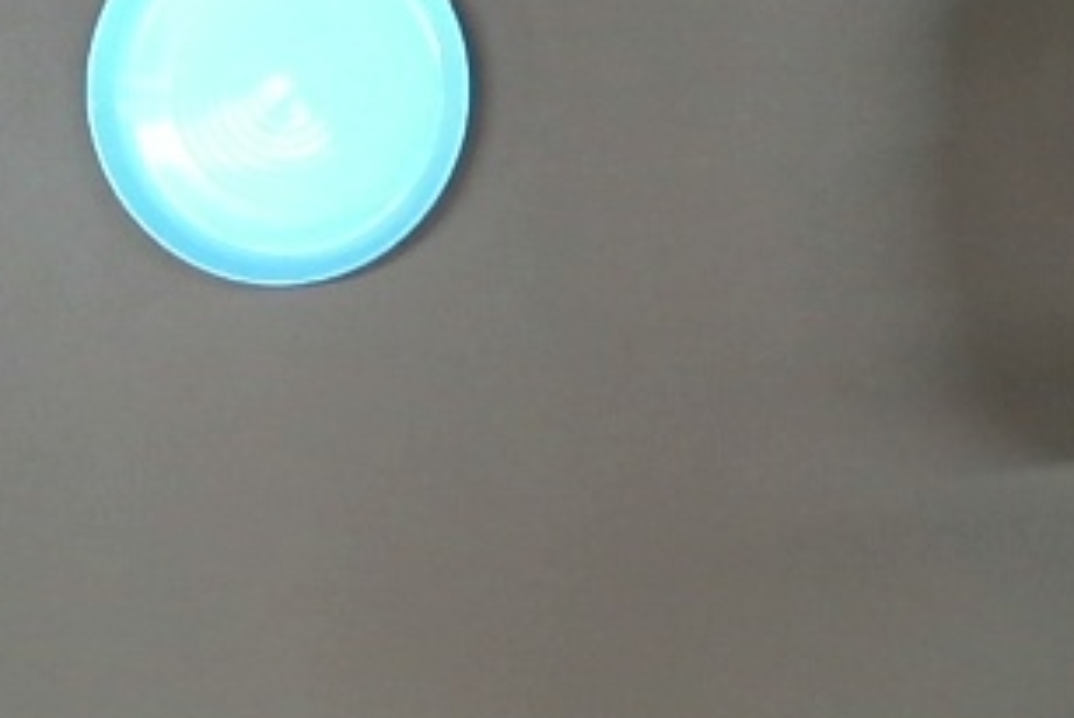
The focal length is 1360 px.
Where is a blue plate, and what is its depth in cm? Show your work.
Position in the image: (278, 68)
Opposite edges: (89, 91), (467, 91)
Size in the image = 467 − 89 = 378 px
True size ≈ 18.4 cm
Depth = focal length × true size / size in the image = 1360 × 18.4 / 378 = 66.2 cm
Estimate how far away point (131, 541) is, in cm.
69.3
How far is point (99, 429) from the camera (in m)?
0.689
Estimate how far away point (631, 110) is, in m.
0.660
